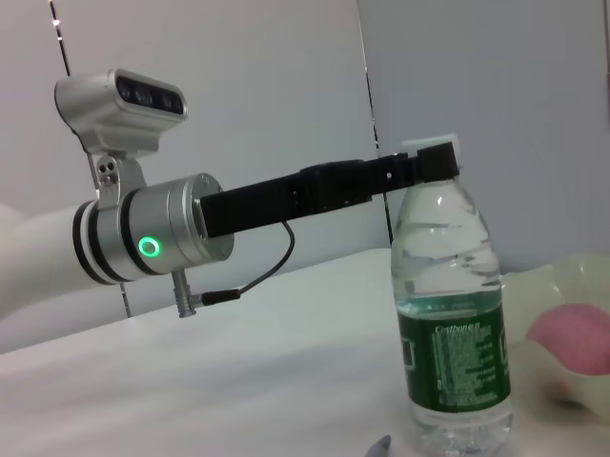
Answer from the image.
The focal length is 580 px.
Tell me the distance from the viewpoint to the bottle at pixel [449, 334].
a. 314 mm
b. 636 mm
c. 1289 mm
a. 314 mm
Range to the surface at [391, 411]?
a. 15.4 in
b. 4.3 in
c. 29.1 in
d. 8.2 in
a. 15.4 in
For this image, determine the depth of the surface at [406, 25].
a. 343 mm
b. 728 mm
b. 728 mm
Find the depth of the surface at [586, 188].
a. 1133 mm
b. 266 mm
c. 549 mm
c. 549 mm
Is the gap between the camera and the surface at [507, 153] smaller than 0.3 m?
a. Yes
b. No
b. No
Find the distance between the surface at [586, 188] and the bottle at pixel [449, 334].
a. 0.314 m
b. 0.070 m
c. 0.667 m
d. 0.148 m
a. 0.314 m
